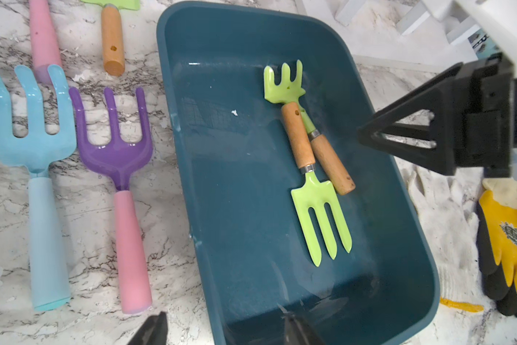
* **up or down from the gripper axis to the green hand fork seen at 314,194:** down
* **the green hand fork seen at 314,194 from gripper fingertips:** 24.7 cm
